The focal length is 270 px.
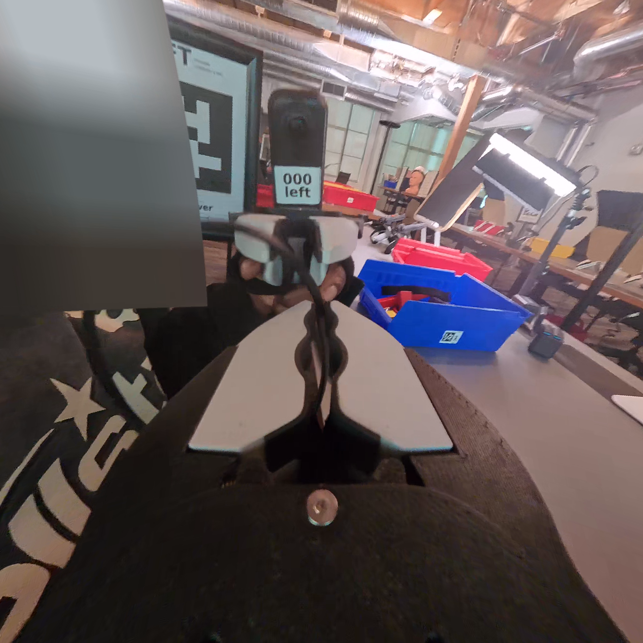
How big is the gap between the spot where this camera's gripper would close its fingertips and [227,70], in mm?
517

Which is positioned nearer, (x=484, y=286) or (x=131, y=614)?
(x=131, y=614)

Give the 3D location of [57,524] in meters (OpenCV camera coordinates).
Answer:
(-0.193, 0.148, 0.197)

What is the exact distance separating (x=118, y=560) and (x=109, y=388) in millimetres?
280

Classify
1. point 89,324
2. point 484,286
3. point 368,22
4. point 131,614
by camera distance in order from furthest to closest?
point 368,22 → point 484,286 → point 89,324 → point 131,614

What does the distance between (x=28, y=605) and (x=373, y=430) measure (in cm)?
25.6

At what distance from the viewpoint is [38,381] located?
0.666 feet

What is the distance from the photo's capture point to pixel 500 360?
0.554 m

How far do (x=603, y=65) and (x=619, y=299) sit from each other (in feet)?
13.791

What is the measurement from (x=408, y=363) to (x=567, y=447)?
18.31 inches

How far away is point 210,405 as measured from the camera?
0.074m

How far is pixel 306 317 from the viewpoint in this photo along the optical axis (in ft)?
0.370

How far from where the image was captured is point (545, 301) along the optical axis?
2.576 meters

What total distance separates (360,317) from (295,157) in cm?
17.5

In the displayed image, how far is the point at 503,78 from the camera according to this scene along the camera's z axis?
402.5 cm

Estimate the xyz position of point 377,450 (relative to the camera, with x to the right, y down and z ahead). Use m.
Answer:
(0.014, 0.032, 0.066)

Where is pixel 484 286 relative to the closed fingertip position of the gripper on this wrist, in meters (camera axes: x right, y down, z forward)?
(0.383, -0.075, 0.490)

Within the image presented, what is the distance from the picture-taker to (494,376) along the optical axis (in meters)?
0.502

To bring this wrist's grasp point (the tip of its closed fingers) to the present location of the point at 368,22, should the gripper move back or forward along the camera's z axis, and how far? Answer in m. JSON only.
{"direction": "forward", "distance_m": 3.292}

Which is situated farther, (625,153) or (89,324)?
(625,153)

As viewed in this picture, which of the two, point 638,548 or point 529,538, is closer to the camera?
point 529,538

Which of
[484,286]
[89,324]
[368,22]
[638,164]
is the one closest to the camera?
[89,324]

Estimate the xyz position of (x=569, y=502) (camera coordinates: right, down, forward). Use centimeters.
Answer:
(28.3, 20.6, 30.8)

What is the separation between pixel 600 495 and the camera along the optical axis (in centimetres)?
32.5

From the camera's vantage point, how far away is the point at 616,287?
1.579 m

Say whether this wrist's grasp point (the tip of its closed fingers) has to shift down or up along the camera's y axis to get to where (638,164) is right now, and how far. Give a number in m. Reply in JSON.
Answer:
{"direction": "up", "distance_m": 2.199}

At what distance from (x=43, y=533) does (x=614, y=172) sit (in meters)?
6.447
